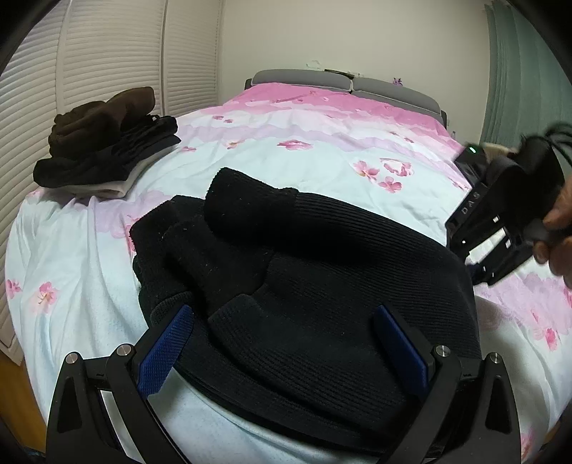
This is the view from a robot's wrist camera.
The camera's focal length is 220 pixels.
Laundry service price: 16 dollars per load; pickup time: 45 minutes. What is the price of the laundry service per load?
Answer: The laundry service costs 16 dollars per load.
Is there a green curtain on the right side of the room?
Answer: Yes, there is.
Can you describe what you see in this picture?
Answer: A crumpled black ribbed garment lies on a bed with a pink and white floral cover, with a stack of folded dark clothes to the left, white louvred doors behind it, and black gripper parts in the foreground and at the right.
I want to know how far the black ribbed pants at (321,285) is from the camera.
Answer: 11.8 cm
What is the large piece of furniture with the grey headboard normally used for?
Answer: Sleeping on
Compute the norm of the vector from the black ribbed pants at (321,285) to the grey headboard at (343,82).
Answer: 207.7 cm
